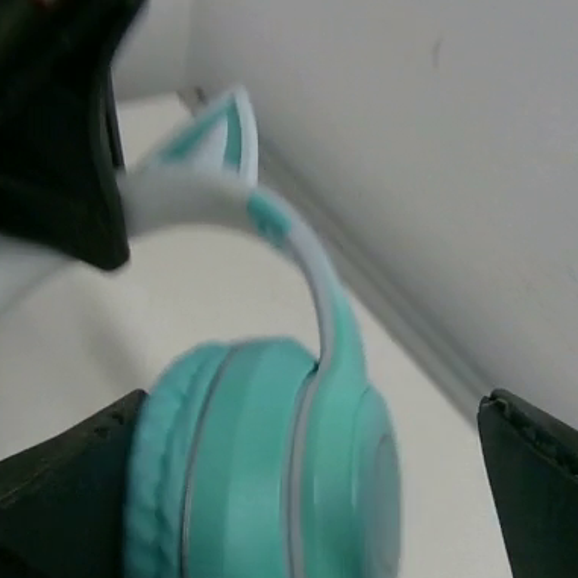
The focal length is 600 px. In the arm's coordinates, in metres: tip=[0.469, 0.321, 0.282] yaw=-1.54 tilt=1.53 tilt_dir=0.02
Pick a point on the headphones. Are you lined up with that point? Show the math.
Headphones: at (263, 505)
Spot straight below the gripper: (318, 407)
Error right in the image ≈ -0.014 m
Error up in the image ≈ -0.031 m
Image right, in the arm's axes = (cos(yaw), sin(yaw)) = (cos(-1.54), sin(-1.54)) = (0.031, -1.000)
Image up, in the arm's axes = (-sin(yaw), cos(yaw)) = (1.000, 0.031)
Move = error right × image right + error up × image up = -0.014 × (0.031, -1.000) + (-0.031) × (1.000, 0.031) = (-0.031, 0.013) m
Goal = tip + move = (0.469, 0.321) + (-0.031, 0.013) = (0.438, 0.334) m
Distance to move = √((-0.031)² + 0.013²) = 0.034 m
Lined up (within 0.02 m)? 0.034 ≥ 0.02, so no
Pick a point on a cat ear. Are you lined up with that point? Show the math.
Cat ear: at (219, 141)
Spot straight below the gripper: (318, 407)
Error right in the image ≈ -0.034 m
Error up in the image ≈ 0.116 m
Image right, in the arm's axes = (cos(yaw), sin(yaw)) = (cos(-1.54), sin(-1.54)) = (0.031, -1.000)
Image up, in the arm's axes = (-sin(yaw), cos(yaw)) = (1.000, 0.031)
Move = error right × image right + error up × image up = -0.034 × (0.031, -1.000) + 0.116 × (1.000, 0.031) = (0.115, 0.038) m
Goal = tip + move = (0.469, 0.321) + (0.115, 0.038) = (0.584, 0.359) m
Distance to move = √(0.115² + 0.038²) = 0.121 m
Lined up (within 0.02 m)? 0.121 ≥ 0.02, so no
